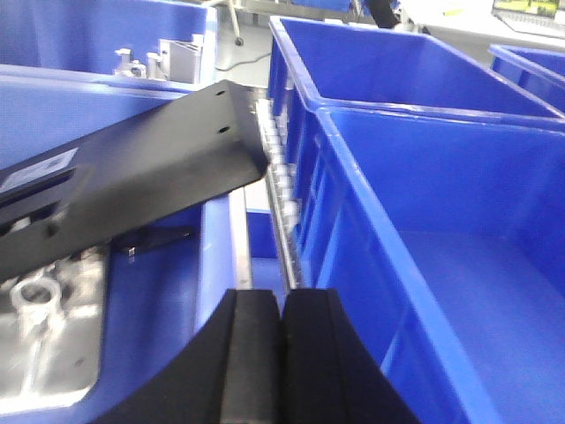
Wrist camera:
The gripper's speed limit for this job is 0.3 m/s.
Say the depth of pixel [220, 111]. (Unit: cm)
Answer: Pixel [220, 111] sits about 38.7 cm away.
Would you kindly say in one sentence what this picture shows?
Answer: The picture shows a close view of blue plastic bins, with a dark flat object and some metal parts on the left and a dark gripper-like shape at the bottom.
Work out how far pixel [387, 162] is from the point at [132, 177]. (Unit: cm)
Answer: About 31.2 cm, straight-line.
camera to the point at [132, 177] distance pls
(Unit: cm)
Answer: It's roughly 34.1 cm from the lens.
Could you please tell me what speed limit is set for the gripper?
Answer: 0.3 m/s
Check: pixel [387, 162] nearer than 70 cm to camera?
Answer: Yes.
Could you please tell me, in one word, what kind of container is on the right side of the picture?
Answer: Bin
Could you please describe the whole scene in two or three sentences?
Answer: Several blue open-topped containers fill most of the view, with metal strips running between them. On the left, a dark, flat object with a rounded edge slants across the scene above a shiny metallic surface. A dark shape, probably part of the gripper, rises from the bottom edge.
